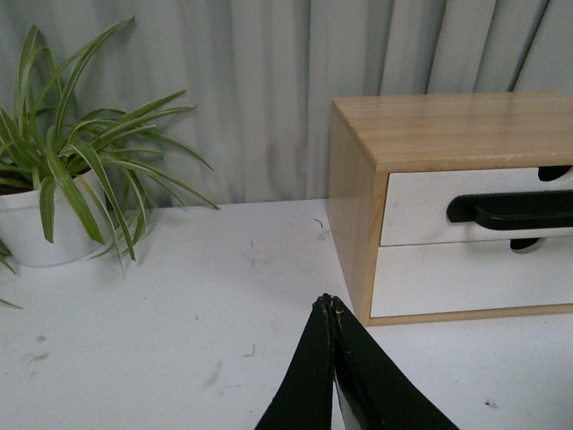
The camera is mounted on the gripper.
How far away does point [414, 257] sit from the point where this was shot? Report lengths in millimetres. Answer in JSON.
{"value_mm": 360}
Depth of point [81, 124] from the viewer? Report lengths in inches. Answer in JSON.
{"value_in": 20.6}
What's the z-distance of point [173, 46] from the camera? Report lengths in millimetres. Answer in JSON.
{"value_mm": 519}
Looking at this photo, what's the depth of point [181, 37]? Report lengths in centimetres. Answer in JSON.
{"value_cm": 51.5}
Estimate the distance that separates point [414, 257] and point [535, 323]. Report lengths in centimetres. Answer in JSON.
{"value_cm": 18.7}
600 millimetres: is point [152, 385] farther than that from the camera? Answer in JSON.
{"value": false}
